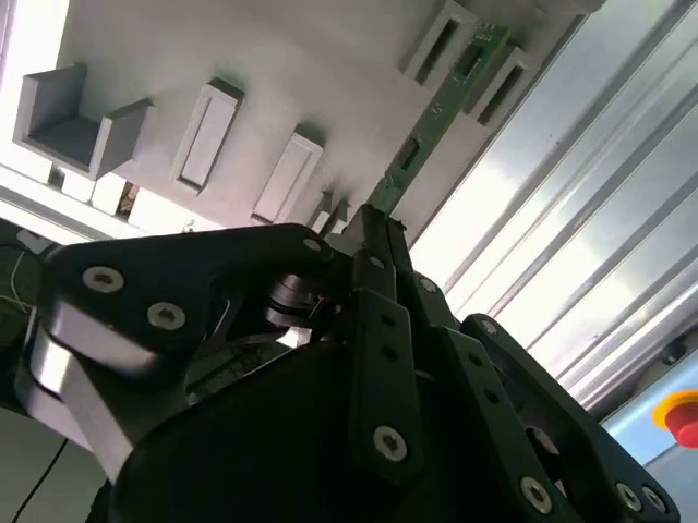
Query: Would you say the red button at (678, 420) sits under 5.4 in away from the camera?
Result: No
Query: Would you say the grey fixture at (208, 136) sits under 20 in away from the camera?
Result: Yes
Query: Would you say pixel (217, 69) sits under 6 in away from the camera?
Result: No
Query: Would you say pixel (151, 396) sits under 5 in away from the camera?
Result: Yes
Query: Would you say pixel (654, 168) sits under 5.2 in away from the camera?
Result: No
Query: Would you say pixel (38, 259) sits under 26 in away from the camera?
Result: No
